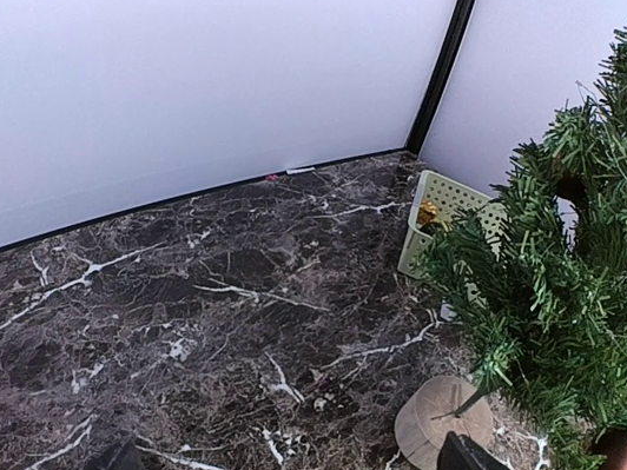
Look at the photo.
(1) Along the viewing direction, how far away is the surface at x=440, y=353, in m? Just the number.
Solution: 0.482
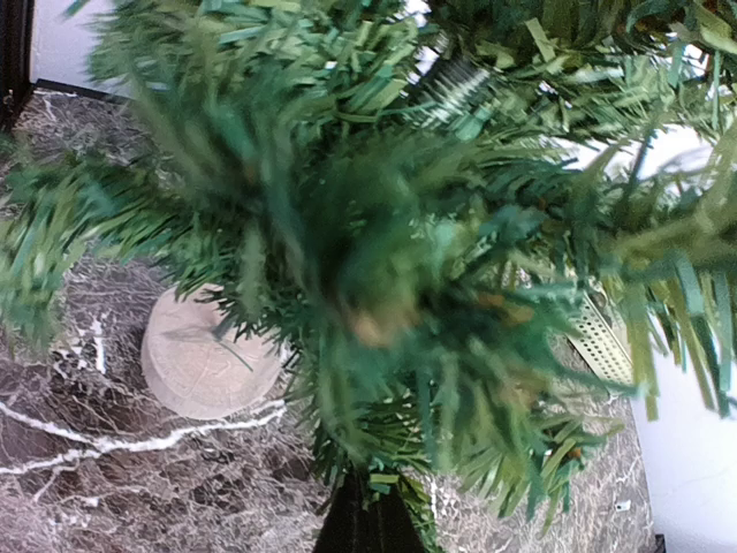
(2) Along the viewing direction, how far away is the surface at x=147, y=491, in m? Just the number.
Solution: 0.212
